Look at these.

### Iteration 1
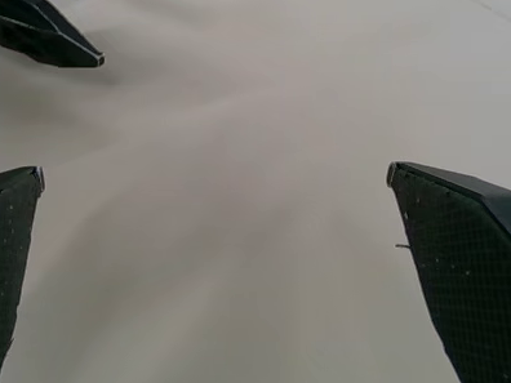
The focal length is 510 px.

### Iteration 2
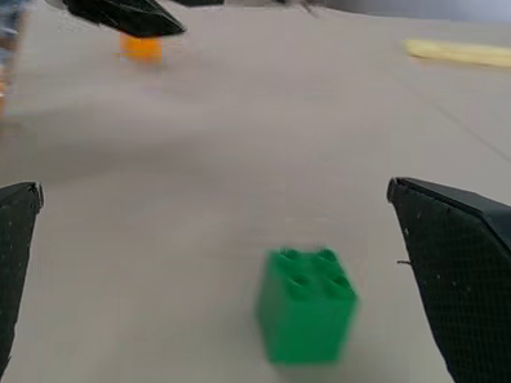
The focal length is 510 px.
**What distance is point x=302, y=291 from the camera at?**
~20.8 cm

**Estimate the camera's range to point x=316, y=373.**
~22.5 cm

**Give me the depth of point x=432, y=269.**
~9.2 cm

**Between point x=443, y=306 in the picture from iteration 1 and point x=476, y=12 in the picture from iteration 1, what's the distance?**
~36.6 cm

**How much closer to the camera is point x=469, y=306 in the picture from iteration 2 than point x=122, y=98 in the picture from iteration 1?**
12.4 cm

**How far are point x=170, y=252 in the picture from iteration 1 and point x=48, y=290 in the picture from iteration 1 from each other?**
~3.6 cm

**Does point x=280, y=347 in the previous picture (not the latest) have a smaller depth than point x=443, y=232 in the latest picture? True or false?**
false

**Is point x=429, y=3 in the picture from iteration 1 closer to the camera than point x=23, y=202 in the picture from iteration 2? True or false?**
false

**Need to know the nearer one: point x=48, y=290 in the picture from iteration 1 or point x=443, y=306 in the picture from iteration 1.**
point x=443, y=306 in the picture from iteration 1

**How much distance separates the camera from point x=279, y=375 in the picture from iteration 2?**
~22.0 cm

